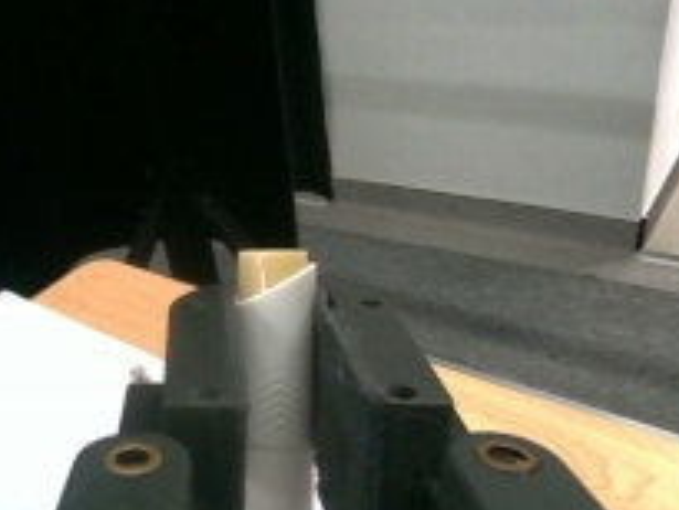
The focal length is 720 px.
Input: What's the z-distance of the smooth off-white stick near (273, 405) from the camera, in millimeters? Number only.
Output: 95
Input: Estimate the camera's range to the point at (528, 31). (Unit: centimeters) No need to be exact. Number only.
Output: 155
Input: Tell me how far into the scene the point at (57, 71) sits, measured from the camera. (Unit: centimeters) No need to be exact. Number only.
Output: 115
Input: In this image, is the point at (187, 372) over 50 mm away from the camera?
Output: yep
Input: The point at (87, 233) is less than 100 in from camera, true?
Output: yep
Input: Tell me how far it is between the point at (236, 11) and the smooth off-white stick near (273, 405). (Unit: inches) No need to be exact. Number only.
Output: 48
